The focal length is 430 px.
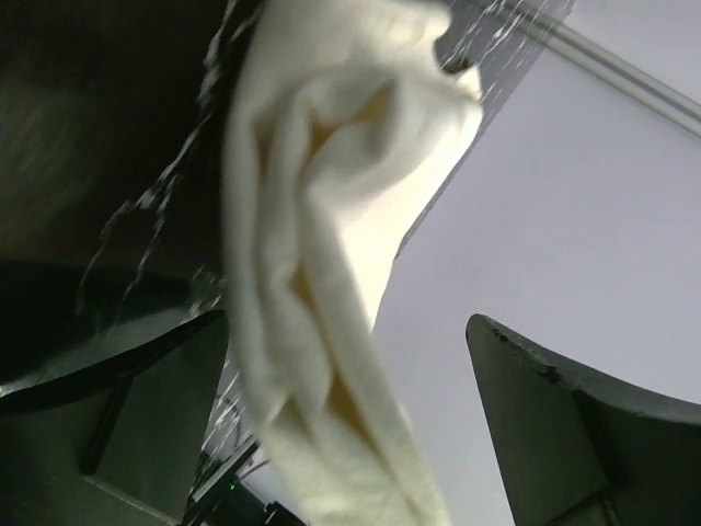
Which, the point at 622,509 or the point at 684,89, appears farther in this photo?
the point at 684,89

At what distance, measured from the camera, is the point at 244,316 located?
4.09 inches

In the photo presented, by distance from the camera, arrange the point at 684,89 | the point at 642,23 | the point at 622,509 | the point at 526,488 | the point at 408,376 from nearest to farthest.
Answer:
the point at 622,509 → the point at 526,488 → the point at 642,23 → the point at 684,89 → the point at 408,376

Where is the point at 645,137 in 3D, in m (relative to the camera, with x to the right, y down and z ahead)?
(0.450, -0.199, 0.648)

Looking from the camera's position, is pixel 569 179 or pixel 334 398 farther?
pixel 569 179

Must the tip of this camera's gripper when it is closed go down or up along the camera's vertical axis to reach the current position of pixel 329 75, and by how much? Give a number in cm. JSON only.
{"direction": "up", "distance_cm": 6.2}

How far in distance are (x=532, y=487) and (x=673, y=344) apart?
748 mm

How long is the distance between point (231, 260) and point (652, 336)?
0.78 metres

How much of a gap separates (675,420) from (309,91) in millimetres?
87

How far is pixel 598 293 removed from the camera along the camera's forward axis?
692 mm

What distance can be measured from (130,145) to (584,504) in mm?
103

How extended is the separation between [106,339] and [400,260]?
66.9 cm

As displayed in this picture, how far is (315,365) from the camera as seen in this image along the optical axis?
0.11 metres

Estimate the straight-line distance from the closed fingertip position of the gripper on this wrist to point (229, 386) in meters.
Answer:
0.15

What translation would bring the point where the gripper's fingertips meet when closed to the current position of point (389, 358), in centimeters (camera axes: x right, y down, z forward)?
(7.1, 15.2, 64.7)

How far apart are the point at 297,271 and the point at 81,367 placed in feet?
0.20

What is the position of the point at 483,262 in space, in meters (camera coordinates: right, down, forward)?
(0.225, -0.008, 0.730)

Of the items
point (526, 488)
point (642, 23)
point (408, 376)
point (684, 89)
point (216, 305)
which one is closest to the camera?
point (526, 488)

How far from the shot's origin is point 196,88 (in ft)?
0.27

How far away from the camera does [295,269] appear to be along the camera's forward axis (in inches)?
3.99

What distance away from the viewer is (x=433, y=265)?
750 mm

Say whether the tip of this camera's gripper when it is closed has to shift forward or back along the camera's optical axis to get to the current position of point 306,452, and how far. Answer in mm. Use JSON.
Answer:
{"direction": "back", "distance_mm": 29}

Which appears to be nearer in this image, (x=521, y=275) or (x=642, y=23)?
(x=642, y=23)

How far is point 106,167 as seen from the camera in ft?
0.25

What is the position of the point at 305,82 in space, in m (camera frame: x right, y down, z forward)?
(-0.010, -0.040, 0.092)

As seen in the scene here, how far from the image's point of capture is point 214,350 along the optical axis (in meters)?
0.13

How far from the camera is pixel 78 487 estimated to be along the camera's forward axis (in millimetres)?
69
